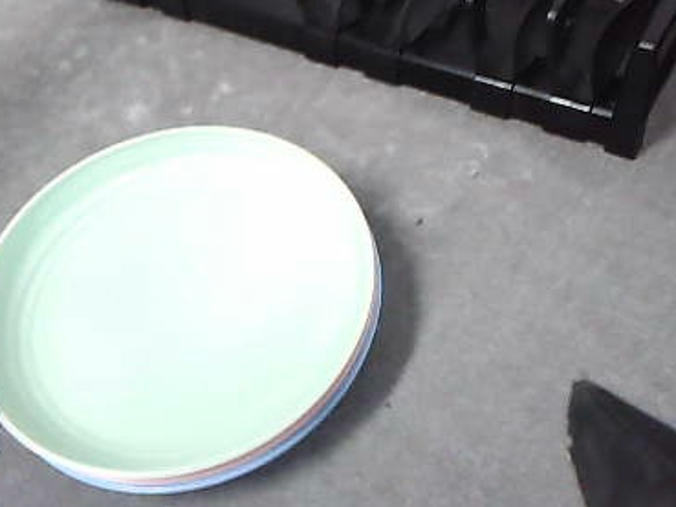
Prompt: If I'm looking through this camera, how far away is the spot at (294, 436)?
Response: 35.8 cm

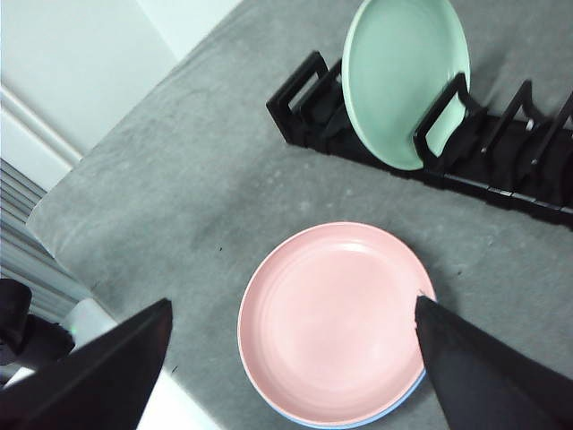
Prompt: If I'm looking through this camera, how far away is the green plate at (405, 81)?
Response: 46.1 cm

